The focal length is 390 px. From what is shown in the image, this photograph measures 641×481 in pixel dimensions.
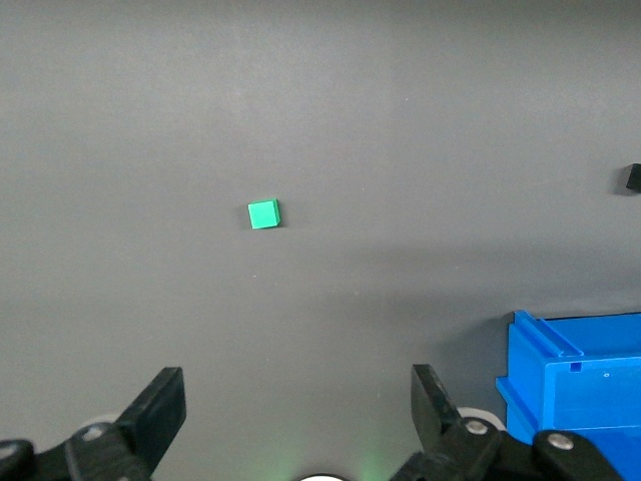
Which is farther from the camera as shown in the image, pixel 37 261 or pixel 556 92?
pixel 37 261

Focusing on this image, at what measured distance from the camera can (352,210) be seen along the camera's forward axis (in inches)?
22.69

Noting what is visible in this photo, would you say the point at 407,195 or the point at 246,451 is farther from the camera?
the point at 246,451

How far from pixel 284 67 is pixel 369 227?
10.05 inches

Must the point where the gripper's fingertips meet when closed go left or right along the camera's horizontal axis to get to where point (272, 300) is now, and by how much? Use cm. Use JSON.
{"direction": "left", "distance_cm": 7.0}

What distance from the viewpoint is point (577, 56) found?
519 millimetres

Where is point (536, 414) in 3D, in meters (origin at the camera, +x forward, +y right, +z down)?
(0.512, 0.283, 0.226)

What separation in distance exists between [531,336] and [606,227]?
20.0cm

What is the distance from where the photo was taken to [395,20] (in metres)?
0.516

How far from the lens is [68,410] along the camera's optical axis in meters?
0.672

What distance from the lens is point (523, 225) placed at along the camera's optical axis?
57.3 cm

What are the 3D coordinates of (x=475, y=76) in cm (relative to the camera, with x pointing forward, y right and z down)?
(52.9, 20.8, -23.1)

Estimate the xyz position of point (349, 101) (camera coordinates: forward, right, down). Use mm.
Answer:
(542, 36, -200)

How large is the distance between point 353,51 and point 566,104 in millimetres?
304

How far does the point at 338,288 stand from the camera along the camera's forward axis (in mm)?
605

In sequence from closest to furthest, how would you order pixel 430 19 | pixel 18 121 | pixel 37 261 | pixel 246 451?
pixel 430 19 < pixel 18 121 < pixel 37 261 < pixel 246 451

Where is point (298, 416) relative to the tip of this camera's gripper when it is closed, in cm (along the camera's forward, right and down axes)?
(49.5, -3.2, 23.0)

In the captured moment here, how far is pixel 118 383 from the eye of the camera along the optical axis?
0.656 metres

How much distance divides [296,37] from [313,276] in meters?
0.339

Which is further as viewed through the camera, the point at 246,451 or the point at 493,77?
the point at 246,451

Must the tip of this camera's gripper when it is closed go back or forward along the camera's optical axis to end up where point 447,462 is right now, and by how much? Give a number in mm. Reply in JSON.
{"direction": "back", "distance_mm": 77}

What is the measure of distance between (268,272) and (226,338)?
0.134 metres

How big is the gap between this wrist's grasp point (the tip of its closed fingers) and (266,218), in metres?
0.416

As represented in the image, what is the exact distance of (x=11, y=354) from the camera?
2.133 ft

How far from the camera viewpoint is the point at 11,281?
0.620 meters

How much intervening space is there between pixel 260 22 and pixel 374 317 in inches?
17.95

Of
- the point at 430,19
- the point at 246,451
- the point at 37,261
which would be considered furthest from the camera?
the point at 246,451
